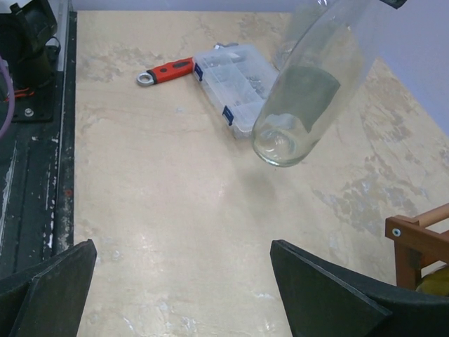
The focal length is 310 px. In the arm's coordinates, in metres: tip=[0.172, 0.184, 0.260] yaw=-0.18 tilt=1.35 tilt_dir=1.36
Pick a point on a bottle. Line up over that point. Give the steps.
Bottle: pixel (325, 68)
Where the gripper would land: (159, 328)
Offset right in the image ≈ 0.147 m
Offset up in the image ≈ 0.202 m
Image right, in the arm's axes = (cos(yaw), sin(yaw)) = (cos(-0.18), sin(-0.18)) = (0.984, -0.179)
Image up, in the arm's axes = (-sin(yaw), cos(yaw)) = (0.179, 0.984)
Move = offset right * image right + offset up * image up = 0.147 * (0.984, -0.179) + 0.202 * (0.179, 0.984) = (0.181, 0.172) m
Goal = tip + move = (0.172, 0.184) + (0.181, 0.172) = (0.353, 0.356) m
Distance to move = sqrt(0.181^2 + 0.172^2) = 0.250 m
Lined up to begin with (within 0.02 m)? 0.250 >= 0.02, so no
